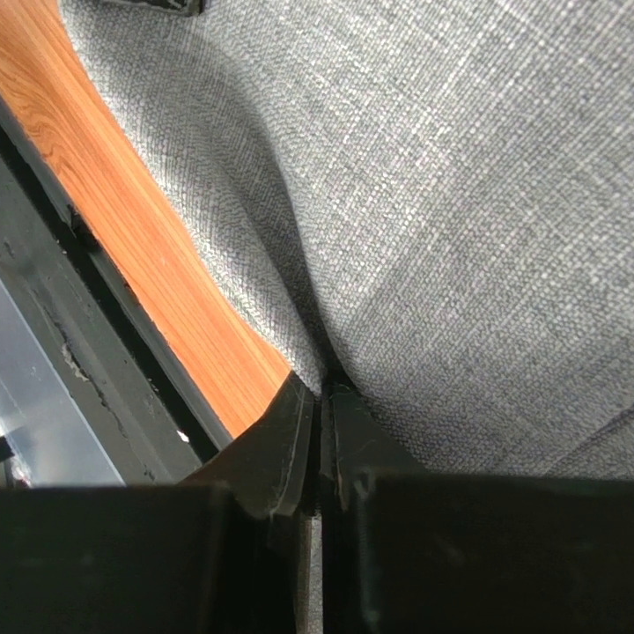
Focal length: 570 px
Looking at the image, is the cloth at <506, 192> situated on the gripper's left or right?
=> right
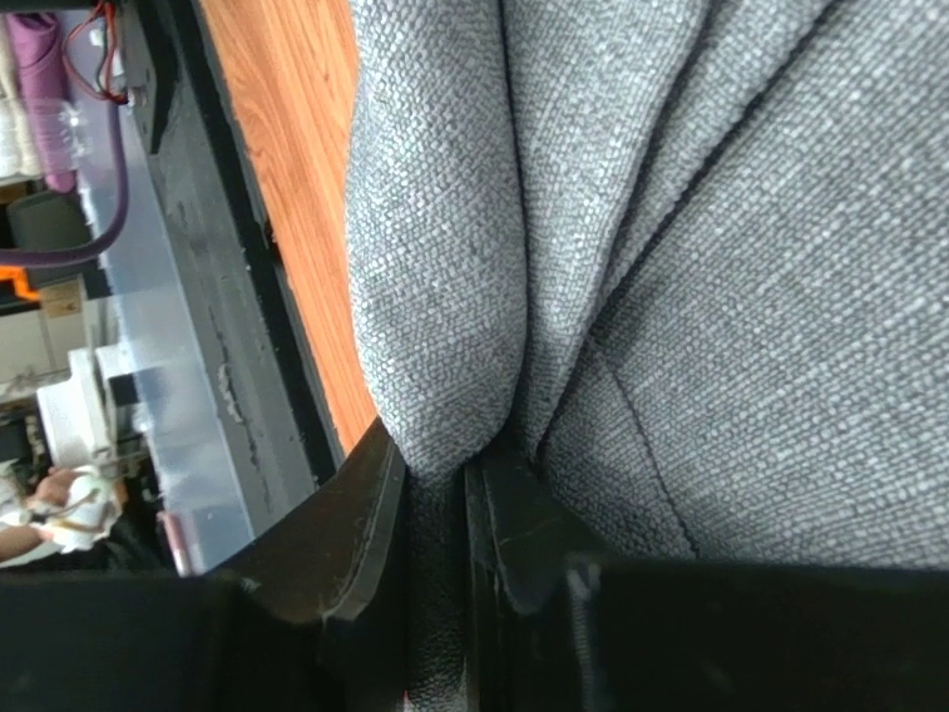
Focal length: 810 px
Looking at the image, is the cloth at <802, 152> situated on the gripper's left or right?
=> right
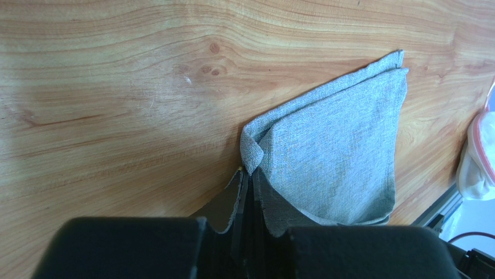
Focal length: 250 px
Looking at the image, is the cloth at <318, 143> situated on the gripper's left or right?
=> right
